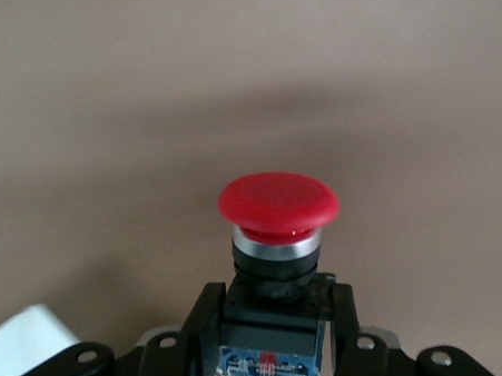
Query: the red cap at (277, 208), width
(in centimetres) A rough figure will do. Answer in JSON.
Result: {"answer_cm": 4}
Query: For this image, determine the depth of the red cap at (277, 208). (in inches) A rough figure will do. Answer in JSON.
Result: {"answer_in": 5}
